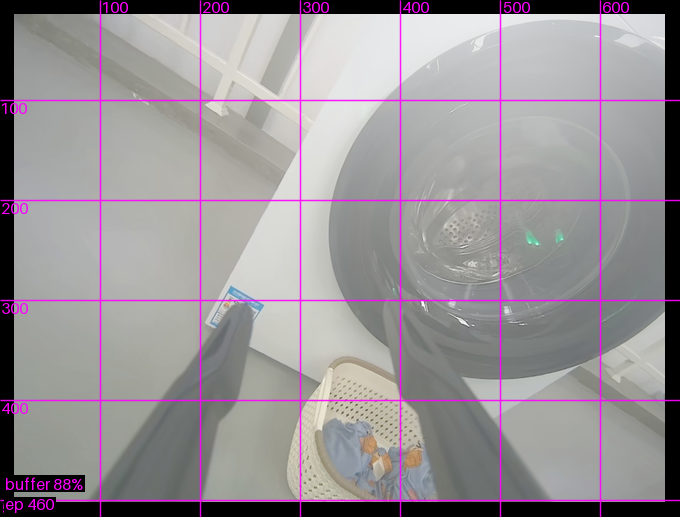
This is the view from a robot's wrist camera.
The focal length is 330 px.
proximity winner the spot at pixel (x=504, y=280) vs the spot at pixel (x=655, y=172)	spot at pixel (x=655, y=172)
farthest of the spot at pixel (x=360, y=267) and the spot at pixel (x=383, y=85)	spot at pixel (x=360, y=267)
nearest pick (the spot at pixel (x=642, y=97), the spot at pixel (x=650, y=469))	spot at pixel (x=642, y=97)
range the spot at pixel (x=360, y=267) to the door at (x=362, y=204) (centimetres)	9.6
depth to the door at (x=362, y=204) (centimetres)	44.4
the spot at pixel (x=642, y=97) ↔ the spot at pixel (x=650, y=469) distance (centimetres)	172.9
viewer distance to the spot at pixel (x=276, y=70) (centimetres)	127.2
